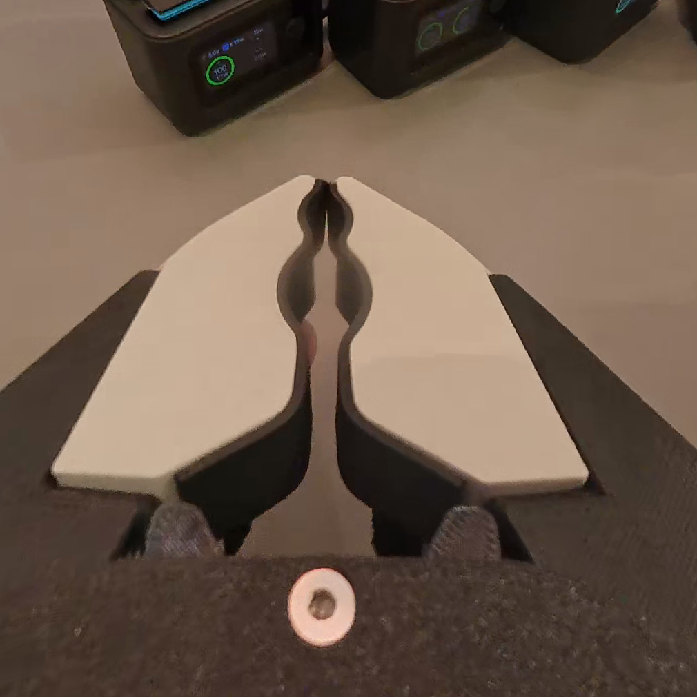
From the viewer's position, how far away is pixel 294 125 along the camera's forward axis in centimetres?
21.4

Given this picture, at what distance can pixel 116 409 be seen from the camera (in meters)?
0.073

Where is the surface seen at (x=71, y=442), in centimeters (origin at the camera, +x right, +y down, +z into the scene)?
(-3.3, 1.0, 7.0)

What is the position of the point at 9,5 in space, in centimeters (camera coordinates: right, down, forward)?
(-17.0, -17.1, 24.0)

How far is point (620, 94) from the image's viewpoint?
0.222m

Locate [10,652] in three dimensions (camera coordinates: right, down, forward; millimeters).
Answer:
(-28, 24, 52)

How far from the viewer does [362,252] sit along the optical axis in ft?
0.321

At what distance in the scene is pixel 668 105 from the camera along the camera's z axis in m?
0.220

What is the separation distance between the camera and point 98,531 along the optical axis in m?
0.063

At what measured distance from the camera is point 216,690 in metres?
0.051

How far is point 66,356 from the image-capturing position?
0.079 meters

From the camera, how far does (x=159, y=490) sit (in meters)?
0.067
